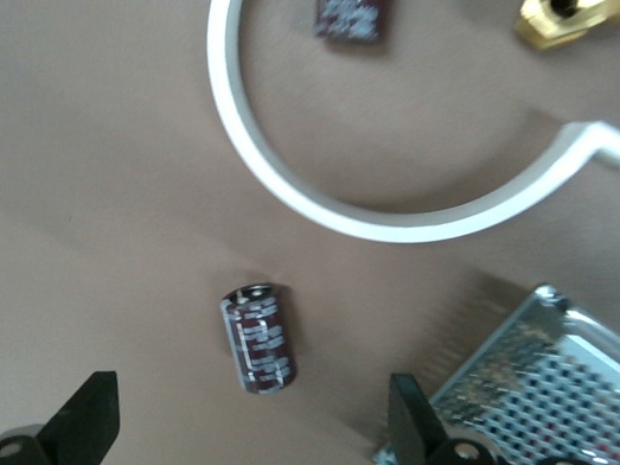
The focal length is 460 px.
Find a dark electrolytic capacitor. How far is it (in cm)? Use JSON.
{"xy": [250, 309], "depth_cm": 21.6}
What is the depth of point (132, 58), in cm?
21.9
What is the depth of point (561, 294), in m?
0.210
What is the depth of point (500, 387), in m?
0.196
